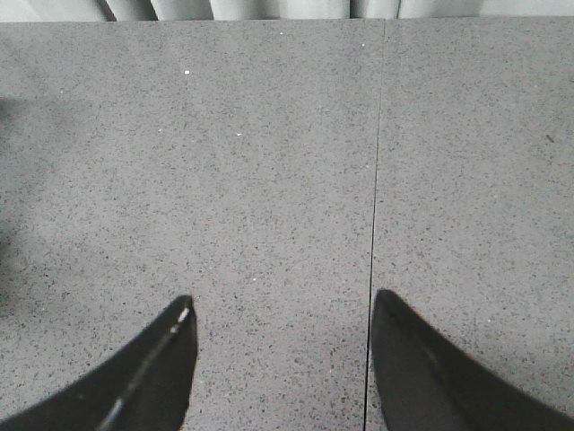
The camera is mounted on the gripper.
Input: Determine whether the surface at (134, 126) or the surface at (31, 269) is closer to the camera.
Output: the surface at (31, 269)
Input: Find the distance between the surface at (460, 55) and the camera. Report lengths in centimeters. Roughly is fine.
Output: 52 centimeters
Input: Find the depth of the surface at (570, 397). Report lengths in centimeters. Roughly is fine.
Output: 33 centimeters
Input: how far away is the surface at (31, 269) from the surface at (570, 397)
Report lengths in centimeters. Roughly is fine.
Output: 48 centimeters
